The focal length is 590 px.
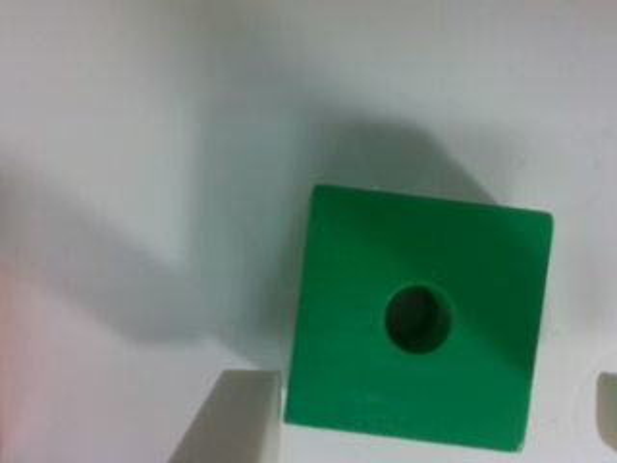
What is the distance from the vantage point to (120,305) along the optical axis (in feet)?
0.574

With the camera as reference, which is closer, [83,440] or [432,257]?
[432,257]

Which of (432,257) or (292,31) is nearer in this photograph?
(432,257)

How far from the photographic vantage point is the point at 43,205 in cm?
17.4

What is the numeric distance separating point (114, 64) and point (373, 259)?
9.6 cm

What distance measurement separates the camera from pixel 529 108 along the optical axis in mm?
176

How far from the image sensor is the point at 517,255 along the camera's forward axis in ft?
0.475

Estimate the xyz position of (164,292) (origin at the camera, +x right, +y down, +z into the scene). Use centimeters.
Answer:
(-4.3, 1.8, 17.5)

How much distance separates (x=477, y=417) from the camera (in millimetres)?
145

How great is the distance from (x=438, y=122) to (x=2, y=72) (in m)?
0.128

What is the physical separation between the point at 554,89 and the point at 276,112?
0.082m

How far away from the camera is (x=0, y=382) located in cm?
17.5

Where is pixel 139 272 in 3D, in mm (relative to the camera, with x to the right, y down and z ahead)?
(-50, 13, 175)

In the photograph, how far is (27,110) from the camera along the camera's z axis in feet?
0.571

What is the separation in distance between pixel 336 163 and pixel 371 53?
0.034 metres

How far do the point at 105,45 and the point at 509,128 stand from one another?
0.121 m

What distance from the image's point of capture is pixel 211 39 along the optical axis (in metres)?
0.174

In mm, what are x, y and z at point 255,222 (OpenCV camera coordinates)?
(-16, -2, 175)

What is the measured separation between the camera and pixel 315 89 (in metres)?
0.175

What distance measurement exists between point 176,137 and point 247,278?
4.7 cm
